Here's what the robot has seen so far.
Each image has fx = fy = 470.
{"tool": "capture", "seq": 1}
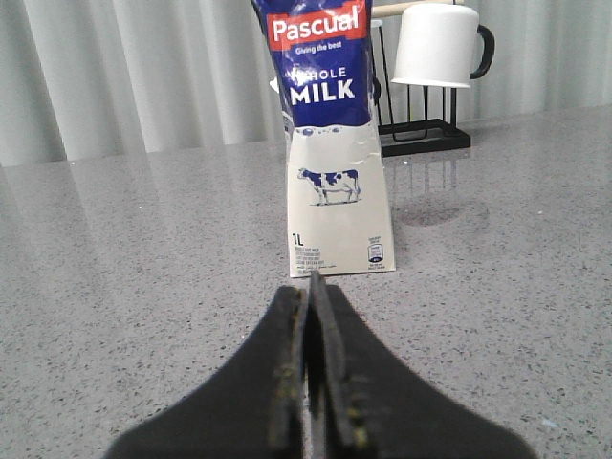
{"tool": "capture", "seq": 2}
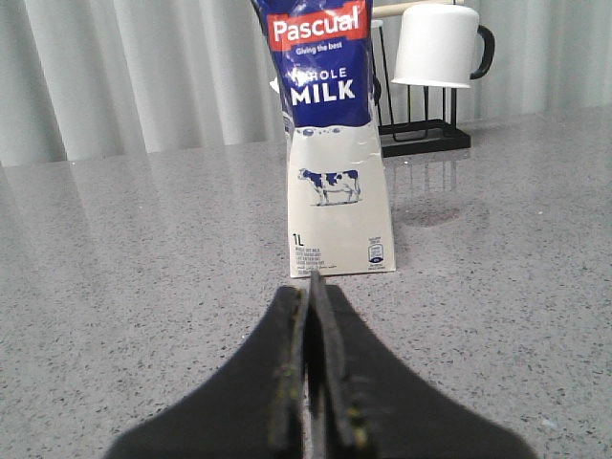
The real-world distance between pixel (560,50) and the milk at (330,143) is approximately 0.65 m.
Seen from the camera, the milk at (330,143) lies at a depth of 0.28 m.
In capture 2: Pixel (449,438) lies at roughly 0.06 m from the camera.
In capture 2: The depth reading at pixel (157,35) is 0.72 m.
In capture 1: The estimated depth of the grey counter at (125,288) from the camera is 0.35 m.
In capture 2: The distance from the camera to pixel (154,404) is 0.23 m.
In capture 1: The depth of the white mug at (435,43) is 0.53 m.
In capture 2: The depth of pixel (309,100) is 0.27 m.
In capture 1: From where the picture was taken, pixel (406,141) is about 0.66 m away.
